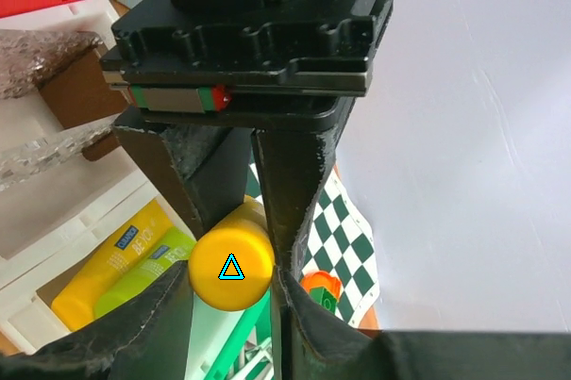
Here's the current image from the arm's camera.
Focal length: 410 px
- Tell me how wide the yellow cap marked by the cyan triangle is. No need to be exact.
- Around 30 millimeters across.
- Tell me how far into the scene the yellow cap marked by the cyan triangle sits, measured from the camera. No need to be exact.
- Its depth is about 132 millimeters.
